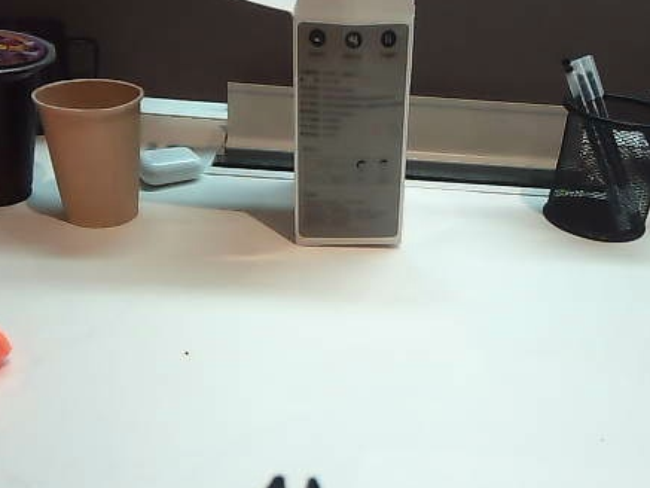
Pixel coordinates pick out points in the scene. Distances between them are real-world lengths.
<question>Measure the straight-line distance from point (383, 430) to point (579, 94).</question>
<answer>approx. 35.4 centimeters</answer>
<question>What depth would a depth sensor at the camera report for point (76, 214)?</question>
<answer>approx. 51.5 centimeters</answer>
<question>Depth estimate for point (51, 229), please.</question>
<answer>approx. 51.1 centimeters</answer>
<question>how much further is point (534, 63) than point (539, 249) from the cam</question>
<answer>approx. 17.2 centimeters</answer>
<question>Camera distance of point (604, 334)?</question>
<answer>approx. 42.3 centimeters</answer>
<question>need distance point (76, 214) to point (604, 334)</question>
<answer>approx. 38.2 centimeters</answer>
